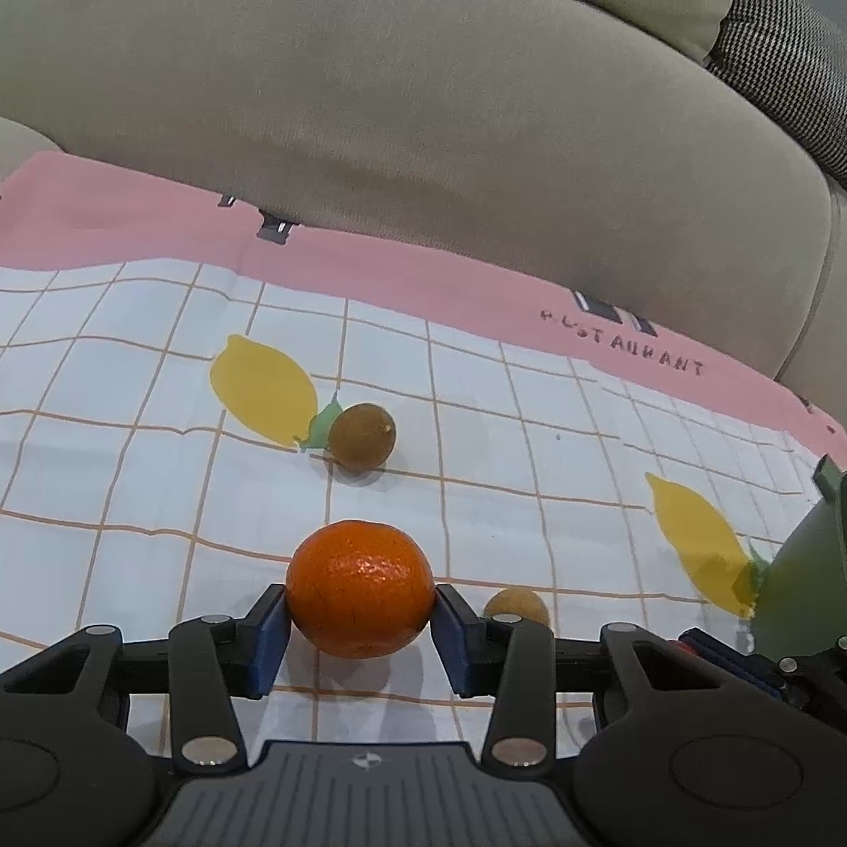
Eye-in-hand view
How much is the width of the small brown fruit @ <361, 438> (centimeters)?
Edge to edge, the small brown fruit @ <361, 438> spans 2.6 centimeters.
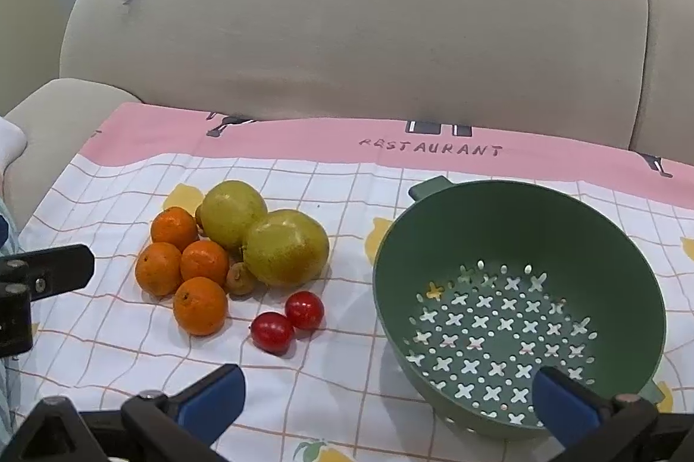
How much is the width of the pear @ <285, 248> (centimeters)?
Edge to edge, the pear @ <285, 248> spans 6.8 centimeters.
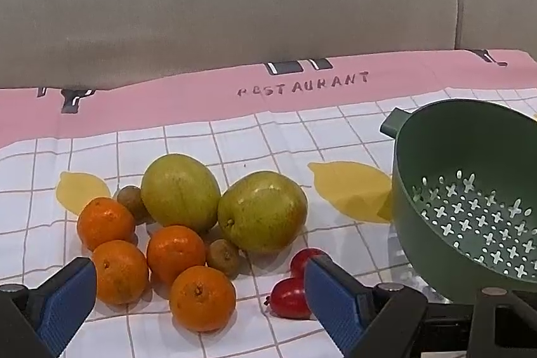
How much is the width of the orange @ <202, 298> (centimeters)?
Edge to edge, the orange @ <202, 298> spans 4.4 centimeters.
